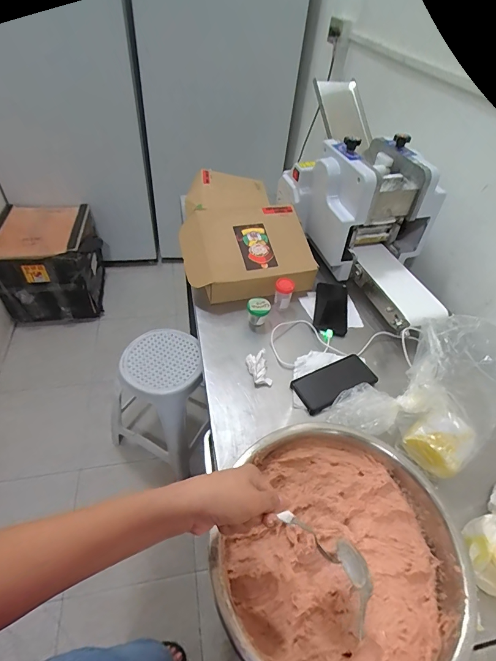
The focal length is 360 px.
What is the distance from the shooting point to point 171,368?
3.740ft

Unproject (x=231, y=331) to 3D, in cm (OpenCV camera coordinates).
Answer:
(-3.7, 0.2, 79.2)

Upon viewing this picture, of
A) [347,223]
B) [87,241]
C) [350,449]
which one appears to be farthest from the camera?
[87,241]

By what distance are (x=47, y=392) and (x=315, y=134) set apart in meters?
1.569

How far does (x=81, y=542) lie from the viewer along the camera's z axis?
298 mm

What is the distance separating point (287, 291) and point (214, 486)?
53.3 cm

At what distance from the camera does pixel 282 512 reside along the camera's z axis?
0.358 m

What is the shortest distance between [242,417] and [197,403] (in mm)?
764

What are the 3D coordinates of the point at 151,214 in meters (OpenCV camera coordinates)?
(-0.458, -0.551, 1.692)

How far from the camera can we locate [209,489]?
0.325m

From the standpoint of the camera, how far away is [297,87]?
5.106 feet

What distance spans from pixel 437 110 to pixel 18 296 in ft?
5.840

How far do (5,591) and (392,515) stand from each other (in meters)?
0.424

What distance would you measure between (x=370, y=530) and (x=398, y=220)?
0.688 meters

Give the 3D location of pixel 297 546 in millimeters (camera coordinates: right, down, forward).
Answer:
(62, 266, 440)

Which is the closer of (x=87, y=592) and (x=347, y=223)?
(x=347, y=223)

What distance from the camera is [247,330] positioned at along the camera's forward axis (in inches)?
31.23

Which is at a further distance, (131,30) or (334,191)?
(131,30)

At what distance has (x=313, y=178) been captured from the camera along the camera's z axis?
2.843 feet

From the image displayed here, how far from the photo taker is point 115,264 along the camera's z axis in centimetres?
201.8

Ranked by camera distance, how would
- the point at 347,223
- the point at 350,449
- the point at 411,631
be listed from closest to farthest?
1. the point at 411,631
2. the point at 350,449
3. the point at 347,223

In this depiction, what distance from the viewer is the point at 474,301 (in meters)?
0.833
